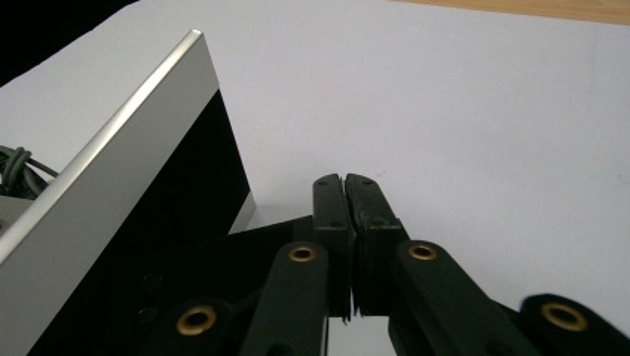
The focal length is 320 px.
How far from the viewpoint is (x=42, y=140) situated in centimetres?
38.6

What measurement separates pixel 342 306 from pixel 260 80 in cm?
32.9

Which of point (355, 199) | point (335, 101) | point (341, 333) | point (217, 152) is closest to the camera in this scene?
point (355, 199)

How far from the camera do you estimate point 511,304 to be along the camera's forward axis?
19.2cm

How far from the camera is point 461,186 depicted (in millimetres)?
243

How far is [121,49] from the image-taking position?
0.485 m

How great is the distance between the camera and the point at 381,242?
0.250 ft

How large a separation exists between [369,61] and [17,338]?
344mm

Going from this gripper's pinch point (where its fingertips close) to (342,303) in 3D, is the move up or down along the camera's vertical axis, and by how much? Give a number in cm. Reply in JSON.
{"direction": "down", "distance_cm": 2.5}

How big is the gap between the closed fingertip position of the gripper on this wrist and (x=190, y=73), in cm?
8.5

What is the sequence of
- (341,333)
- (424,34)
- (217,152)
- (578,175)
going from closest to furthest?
(217,152)
(341,333)
(578,175)
(424,34)

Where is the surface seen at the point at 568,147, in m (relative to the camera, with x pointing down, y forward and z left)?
(-0.023, 0.246, -0.195)

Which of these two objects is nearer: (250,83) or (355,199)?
(355,199)

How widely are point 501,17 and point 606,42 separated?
0.326 ft

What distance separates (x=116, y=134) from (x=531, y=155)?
0.895 feet

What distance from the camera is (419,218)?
0.769 ft

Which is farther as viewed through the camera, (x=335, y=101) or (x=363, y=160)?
(x=335, y=101)

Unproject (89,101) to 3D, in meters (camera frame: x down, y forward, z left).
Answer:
(-0.099, 0.417, 0.292)

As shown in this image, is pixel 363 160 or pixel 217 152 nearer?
pixel 217 152

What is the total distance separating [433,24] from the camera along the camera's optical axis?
14.55 inches

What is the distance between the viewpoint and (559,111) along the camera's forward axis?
266mm

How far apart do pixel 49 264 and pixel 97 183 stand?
27 millimetres

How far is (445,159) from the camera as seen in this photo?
0.853ft

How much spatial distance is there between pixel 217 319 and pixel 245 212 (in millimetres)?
192

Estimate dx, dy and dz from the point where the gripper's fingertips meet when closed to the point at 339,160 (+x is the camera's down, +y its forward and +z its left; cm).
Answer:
(-2.1, 16.6, -1.3)

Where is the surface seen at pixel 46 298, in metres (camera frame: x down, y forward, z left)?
(0.037, 0.098, 0.082)

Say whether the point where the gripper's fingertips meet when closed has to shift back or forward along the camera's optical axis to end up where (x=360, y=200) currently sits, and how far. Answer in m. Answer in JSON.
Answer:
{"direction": "back", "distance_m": 0.023}
